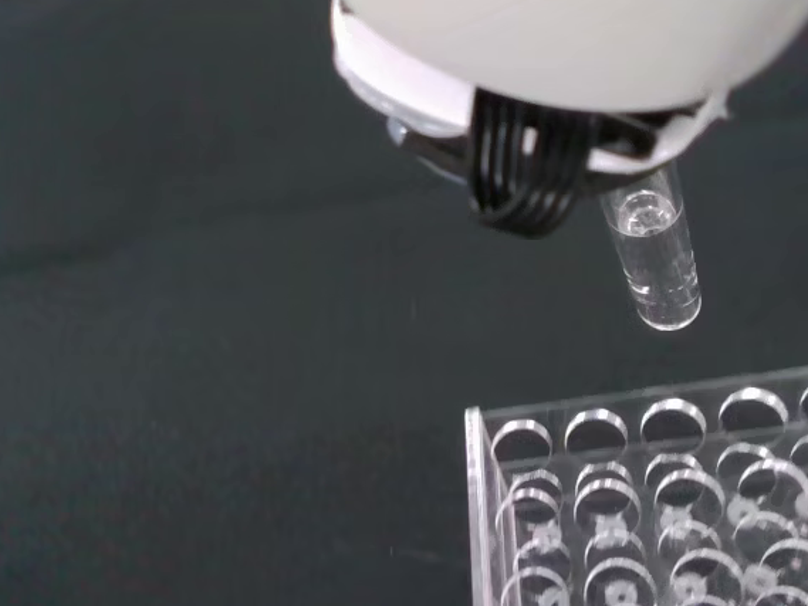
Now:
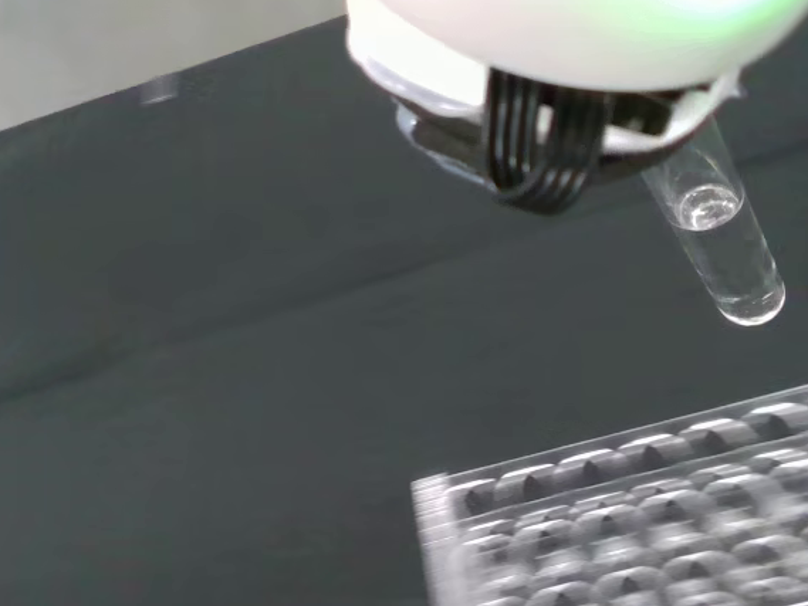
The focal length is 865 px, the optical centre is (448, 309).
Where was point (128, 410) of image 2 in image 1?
[135, 303]
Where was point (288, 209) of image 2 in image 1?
[332, 99]
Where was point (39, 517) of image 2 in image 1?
[26, 409]
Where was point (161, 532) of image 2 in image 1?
[159, 441]
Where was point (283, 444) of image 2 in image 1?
[303, 358]
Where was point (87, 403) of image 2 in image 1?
[91, 290]
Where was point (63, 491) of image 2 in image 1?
[55, 383]
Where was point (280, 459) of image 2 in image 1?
[299, 374]
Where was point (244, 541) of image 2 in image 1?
[251, 461]
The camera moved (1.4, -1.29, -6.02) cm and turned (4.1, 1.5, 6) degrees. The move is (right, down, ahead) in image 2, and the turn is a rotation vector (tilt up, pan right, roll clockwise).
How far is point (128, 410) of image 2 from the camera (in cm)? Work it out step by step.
Match in image 1: (135, 303)
Lens distortion: small
Without the rotation = (135, 303) rotated by (-4.1, -1.5, -6) degrees = (112, 400)
Parallax in x = 112 - 128 = -16 px
Pixels from centre = 112 - 448 = -336 px
Depth = (focal length * move right - pixels from centre * move ahead) / parallax = (865 * 1.4 - (-336) * (-6.02)) / (-16) = (1211 - 2022.72) / (-16) = -811.72 / (-16) = 50.7 cm
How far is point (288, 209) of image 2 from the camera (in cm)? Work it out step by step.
Match in image 1: (332, 99)
Lens distortion: small
Without the rotation = (332, 99) rotated by (-4.1, -1.5, -6) degrees = (293, 177)
Parallax in y = 177 - 209 = -32 px
Pixels from centre = 177 - 309 = -132 px
Depth = (focal length * move down - pixels from centre * move ahead) / parallax = (865 * (-1.29) - (-132) * (-6.02)) / (-32) = (-1115.85 - 794.64) / (-32) = -1910.49 / (-32) = 59.7 cm
